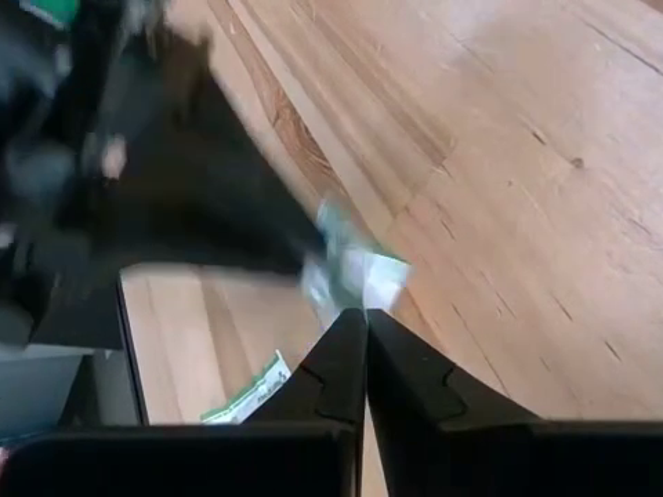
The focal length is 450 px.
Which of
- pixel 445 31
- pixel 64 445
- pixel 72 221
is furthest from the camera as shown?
pixel 72 221

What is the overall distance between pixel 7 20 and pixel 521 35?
121 mm

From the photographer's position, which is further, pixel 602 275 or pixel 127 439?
pixel 602 275

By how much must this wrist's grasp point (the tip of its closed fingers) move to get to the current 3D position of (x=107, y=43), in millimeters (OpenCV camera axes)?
(-70, -74, 11)

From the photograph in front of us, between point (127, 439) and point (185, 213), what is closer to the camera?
point (127, 439)

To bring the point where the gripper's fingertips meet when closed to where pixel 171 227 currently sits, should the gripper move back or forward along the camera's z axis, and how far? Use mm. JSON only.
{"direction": "forward", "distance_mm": 37}

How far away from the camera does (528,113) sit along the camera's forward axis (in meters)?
0.096

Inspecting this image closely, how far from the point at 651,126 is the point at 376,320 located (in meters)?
0.063

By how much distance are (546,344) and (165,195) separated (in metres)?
0.118

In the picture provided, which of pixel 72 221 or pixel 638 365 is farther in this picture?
pixel 72 221

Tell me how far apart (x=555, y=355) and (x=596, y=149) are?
41mm

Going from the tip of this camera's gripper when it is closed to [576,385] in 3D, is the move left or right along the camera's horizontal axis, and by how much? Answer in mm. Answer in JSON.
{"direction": "right", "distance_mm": 39}

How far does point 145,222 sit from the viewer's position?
14.5 cm

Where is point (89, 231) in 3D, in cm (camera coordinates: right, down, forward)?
(-7.9, -0.6, 14.3)

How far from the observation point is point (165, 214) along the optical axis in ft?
0.480

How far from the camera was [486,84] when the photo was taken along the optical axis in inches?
4.06

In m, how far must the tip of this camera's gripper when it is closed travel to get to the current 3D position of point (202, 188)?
0.076

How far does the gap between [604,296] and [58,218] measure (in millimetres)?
150

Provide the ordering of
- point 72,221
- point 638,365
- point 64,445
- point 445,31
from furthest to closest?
point 72,221 > point 445,31 > point 638,365 > point 64,445

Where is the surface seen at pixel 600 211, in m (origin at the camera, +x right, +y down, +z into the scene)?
(0.051, -0.007, 0.085)

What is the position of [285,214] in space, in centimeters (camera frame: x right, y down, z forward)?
(-1.6, -1.2, 15.3)

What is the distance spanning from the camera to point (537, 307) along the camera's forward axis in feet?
0.306

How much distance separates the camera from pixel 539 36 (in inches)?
3.71

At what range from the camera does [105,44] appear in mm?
120

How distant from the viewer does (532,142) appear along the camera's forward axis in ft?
0.312

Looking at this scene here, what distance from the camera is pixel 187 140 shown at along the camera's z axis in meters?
0.148
